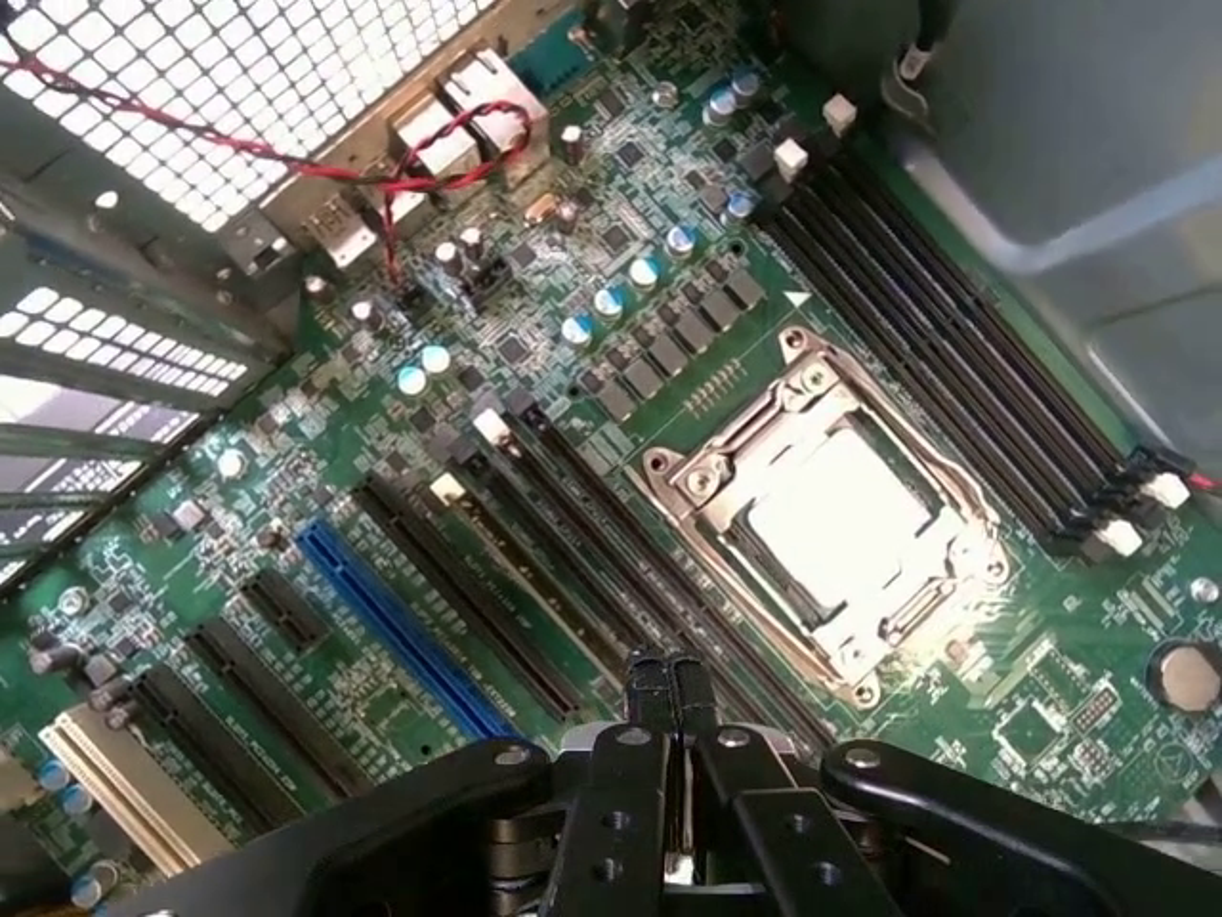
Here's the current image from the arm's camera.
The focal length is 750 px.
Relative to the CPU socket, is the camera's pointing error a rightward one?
no
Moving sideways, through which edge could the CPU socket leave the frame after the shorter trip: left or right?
right
